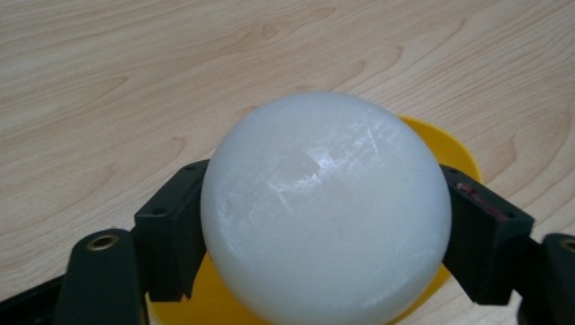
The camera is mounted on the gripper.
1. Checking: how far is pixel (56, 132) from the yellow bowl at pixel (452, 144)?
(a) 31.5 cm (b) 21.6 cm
(b) 21.6 cm
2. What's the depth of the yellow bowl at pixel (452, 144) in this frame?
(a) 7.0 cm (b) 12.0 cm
(b) 12.0 cm
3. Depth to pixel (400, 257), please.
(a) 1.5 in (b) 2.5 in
(b) 2.5 in
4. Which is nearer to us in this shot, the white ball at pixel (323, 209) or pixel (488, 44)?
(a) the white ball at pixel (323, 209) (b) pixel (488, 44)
(a) the white ball at pixel (323, 209)
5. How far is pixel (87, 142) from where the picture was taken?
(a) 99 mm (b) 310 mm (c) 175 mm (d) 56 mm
(c) 175 mm
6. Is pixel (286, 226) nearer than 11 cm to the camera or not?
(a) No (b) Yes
(b) Yes
